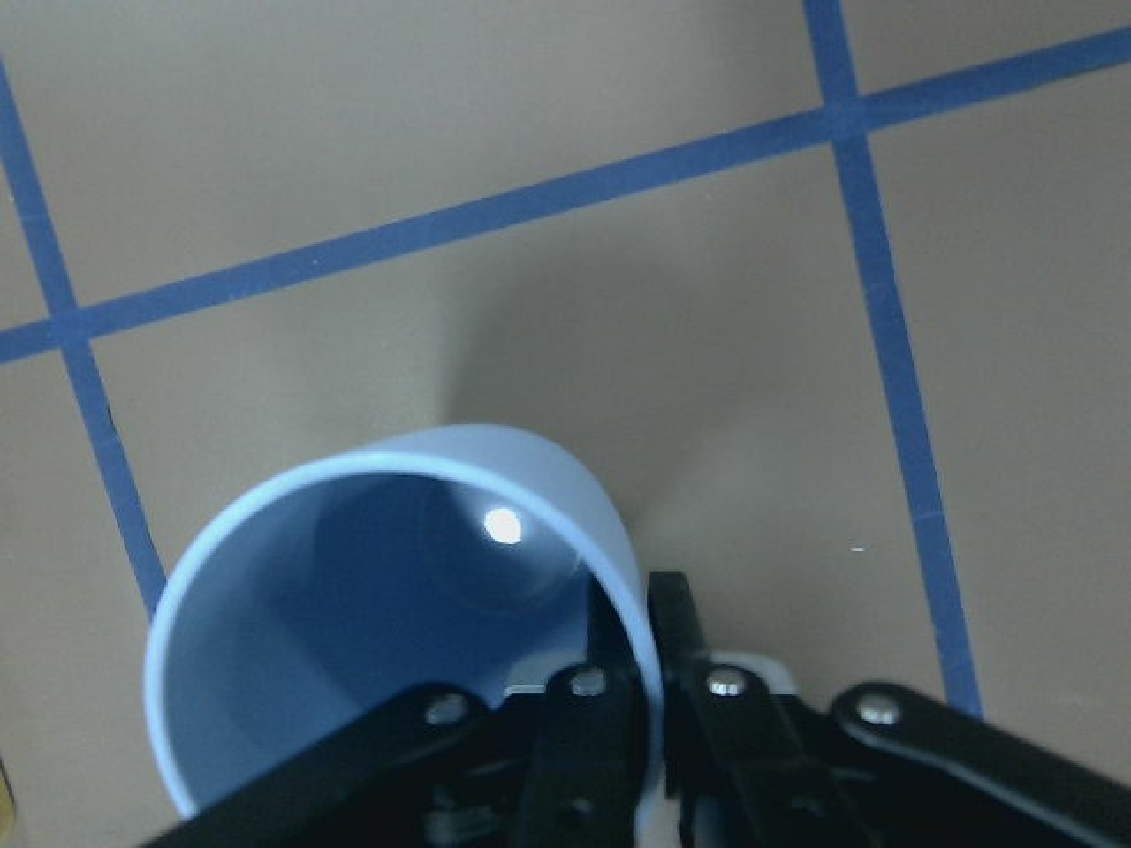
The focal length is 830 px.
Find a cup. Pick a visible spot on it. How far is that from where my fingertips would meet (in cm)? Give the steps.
Where the fingertips would meet: at (639, 621), depth ≈ 15.9 cm
Cup: at (386, 566), depth ≈ 22.5 cm
Ahead = object depth - fingertip depth = 22.5 - 15.9 = 6.6 cm
Right of the fingertips ≈ -6.4 cm
Down from the fingertips ≈ 0.1 cm
Distance = √(ahead² + right² + down²) = √(6.6² + (-6.4)² + 0.1²) = 9.2 cm
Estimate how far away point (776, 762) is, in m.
0.09
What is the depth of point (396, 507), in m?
0.23
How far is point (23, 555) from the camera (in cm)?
27.1
